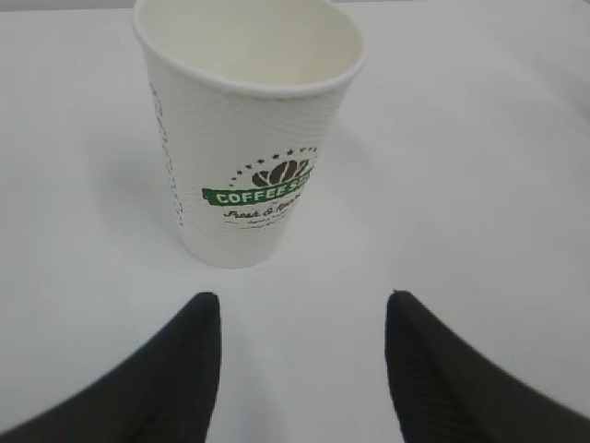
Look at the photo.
relative depth pixel (88, 243) wrt the upright paper cup @ (248, 130)	76 mm
pixel (272, 135)-pixel (351, 363) closer to camera	pixel (272, 135)
range pixel (90, 84) to the upright paper cup @ (248, 130)	220 mm
which farther pixel (99, 59) vs pixel (508, 280)	pixel (99, 59)
pixel (90, 84) depth	325 mm
distance from camera to pixel (21, 311)	202 mm
pixel (99, 59) ↔ pixel (351, 363) distance	288 mm
